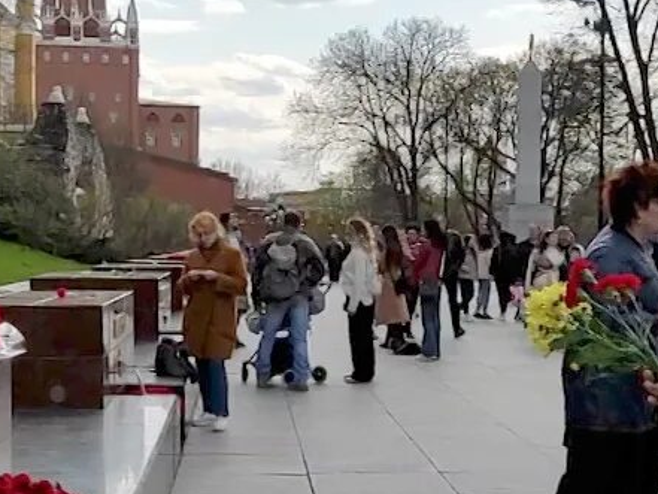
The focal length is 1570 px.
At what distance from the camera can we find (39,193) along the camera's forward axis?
186ft

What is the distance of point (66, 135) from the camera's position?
61895 millimetres

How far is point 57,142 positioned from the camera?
61427 mm

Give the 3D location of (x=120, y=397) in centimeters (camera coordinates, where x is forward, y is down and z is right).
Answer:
(1052, 100, -137)

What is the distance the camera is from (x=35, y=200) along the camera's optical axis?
5587 centimetres

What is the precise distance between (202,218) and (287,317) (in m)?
4.18

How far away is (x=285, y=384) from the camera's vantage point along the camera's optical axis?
1666 centimetres

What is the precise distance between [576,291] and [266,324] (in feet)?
36.1

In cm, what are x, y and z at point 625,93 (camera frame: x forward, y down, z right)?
(4422, -435, 839)

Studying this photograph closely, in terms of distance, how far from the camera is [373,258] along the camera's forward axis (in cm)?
1748

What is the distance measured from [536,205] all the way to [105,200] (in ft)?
66.8

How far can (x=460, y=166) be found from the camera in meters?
80.1

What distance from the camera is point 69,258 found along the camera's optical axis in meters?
53.6

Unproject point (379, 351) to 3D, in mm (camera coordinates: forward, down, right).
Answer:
(22069, 1467, 716)

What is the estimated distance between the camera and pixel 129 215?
55954mm

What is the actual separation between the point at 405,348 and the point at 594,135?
43.1m
